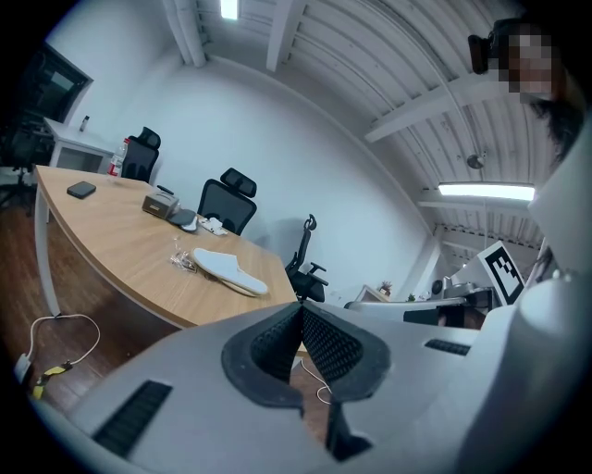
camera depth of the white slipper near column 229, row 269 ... 0.4 metres
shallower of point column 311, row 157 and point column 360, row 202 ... point column 311, row 157
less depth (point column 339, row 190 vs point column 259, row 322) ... point column 259, row 322
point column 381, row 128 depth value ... 1.4 metres
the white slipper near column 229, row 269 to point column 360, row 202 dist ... 2.1 metres
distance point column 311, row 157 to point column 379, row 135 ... 1.1 metres
